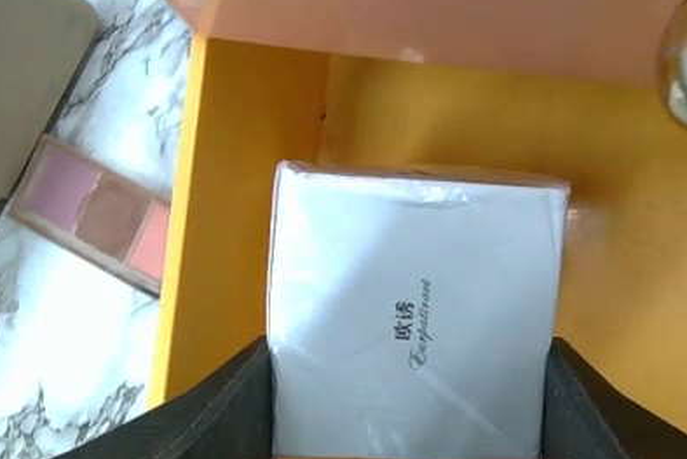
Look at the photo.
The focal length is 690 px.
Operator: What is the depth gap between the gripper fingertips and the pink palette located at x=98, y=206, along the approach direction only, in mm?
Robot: 158 millimetres.
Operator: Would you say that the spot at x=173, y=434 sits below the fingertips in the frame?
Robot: Yes.
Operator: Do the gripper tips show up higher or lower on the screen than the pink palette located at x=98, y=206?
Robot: Lower.
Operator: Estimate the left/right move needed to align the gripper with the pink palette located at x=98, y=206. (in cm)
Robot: Left by 16.5 centimetres.
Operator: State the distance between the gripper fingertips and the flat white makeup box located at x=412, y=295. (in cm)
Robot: 2.2 centimetres.
